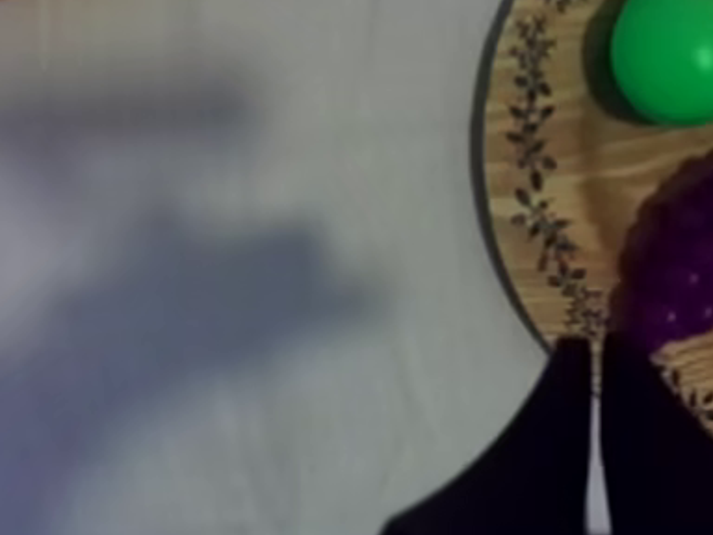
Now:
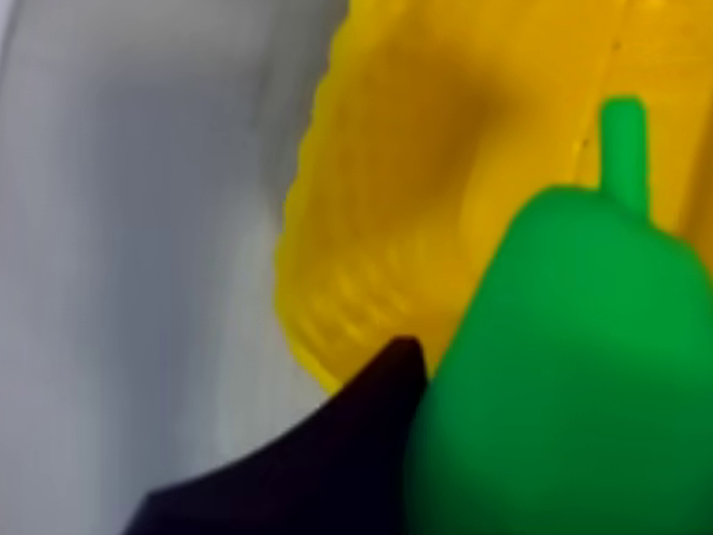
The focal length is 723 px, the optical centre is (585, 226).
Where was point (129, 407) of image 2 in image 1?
out of view
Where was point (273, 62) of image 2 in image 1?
out of view
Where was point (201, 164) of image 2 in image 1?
out of view
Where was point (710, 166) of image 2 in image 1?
out of view
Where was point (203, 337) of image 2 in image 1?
out of view
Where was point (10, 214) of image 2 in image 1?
out of view
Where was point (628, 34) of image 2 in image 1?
out of view
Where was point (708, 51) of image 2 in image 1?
out of view
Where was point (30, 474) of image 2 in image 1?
out of view
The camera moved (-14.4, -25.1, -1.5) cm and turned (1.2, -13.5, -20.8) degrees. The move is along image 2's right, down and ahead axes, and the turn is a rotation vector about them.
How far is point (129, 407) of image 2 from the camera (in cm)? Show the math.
Same point in image 1: out of view, so can't triangulate
Depth by eye ≈ 31.6 cm
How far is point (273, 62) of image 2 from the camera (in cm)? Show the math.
Same point in image 1: out of view, so can't triangulate
Depth by eye ≈ 30.9 cm
